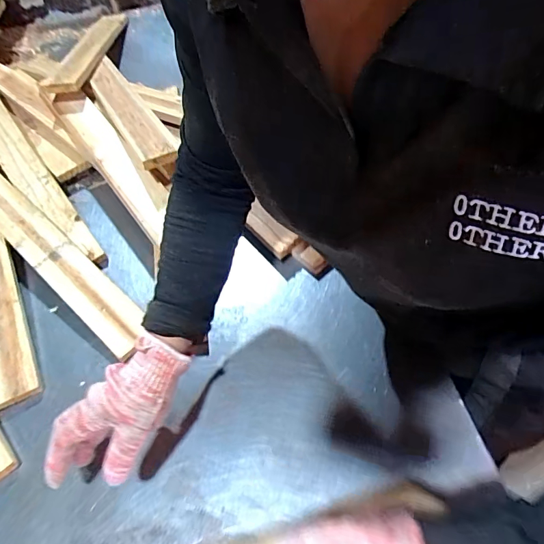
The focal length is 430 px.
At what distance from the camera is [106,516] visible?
1.435 feet

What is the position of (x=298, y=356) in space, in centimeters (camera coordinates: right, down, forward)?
(3.2, 10.1, 51.7)

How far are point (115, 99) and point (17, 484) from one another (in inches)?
22.61

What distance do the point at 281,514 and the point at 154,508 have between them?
0.431 feet

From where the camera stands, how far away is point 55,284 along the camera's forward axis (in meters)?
0.585

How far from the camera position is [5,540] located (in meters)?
0.438

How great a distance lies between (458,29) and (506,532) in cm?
22.6

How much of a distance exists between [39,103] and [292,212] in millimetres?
690

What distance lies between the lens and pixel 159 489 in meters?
0.449

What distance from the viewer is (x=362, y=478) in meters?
0.439

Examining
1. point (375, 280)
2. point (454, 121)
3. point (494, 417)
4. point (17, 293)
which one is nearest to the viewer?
point (454, 121)

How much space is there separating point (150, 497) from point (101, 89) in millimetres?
654

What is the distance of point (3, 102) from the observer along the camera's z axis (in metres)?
0.786

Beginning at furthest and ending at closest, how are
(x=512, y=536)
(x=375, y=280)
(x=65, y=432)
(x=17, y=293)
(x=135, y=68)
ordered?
(x=135, y=68), (x=17, y=293), (x=65, y=432), (x=375, y=280), (x=512, y=536)

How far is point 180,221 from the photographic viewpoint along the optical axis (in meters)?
0.431

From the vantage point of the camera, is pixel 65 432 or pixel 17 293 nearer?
pixel 65 432

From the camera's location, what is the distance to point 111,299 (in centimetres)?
59.1

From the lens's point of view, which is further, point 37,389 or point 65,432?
point 37,389

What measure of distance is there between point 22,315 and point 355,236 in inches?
20.07

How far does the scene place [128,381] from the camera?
1.313 feet

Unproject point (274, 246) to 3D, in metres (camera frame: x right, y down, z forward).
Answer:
(0.003, -0.035, 0.583)

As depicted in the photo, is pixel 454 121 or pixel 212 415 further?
pixel 212 415

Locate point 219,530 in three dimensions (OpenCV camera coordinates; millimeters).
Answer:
(-51, 254, 422)
